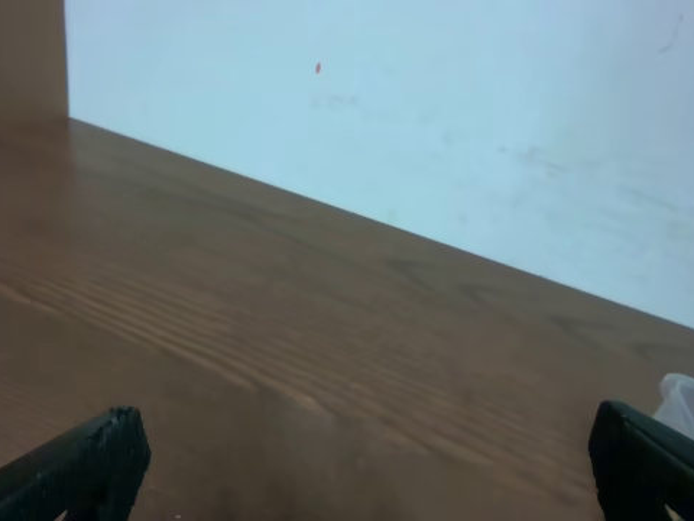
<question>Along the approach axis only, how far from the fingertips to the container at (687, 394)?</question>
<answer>16.1 centimetres</answer>
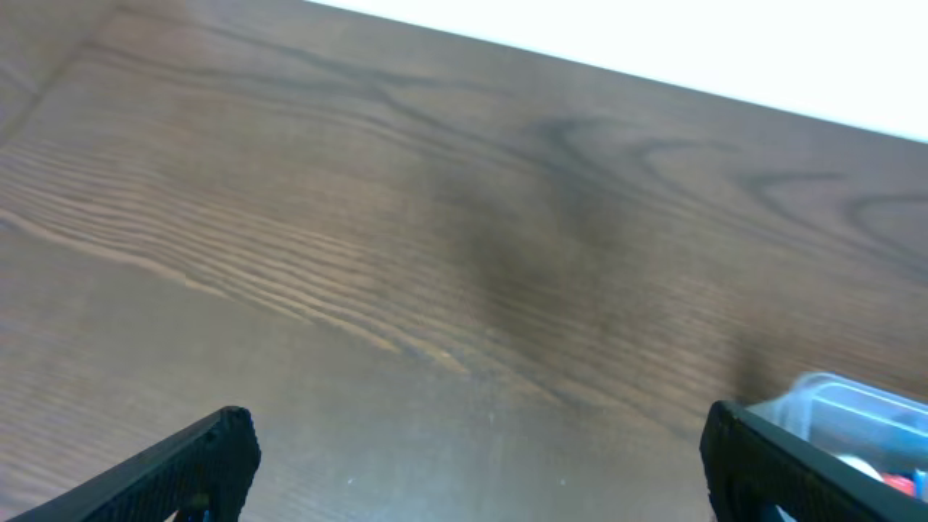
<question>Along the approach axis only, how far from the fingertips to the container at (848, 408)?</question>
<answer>20.8 centimetres</answer>
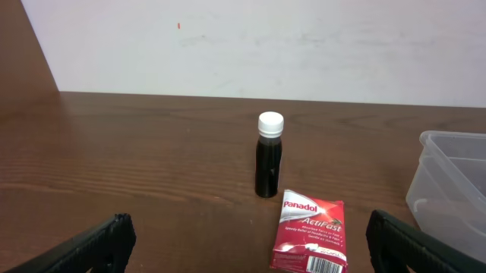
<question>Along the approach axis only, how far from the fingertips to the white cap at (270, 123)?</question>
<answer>19.2 centimetres</answer>
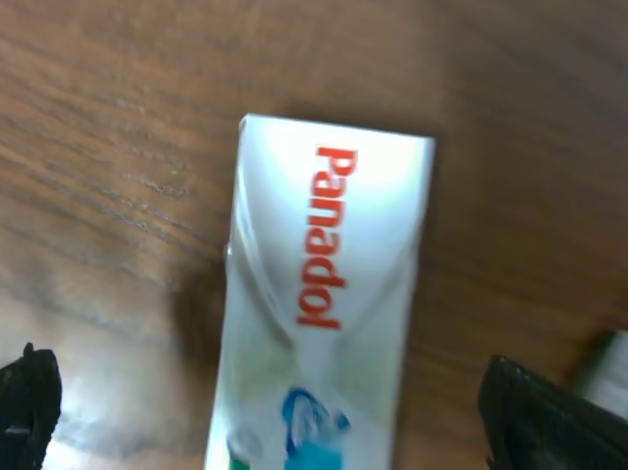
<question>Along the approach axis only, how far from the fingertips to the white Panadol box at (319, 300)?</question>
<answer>2.3 centimetres</answer>
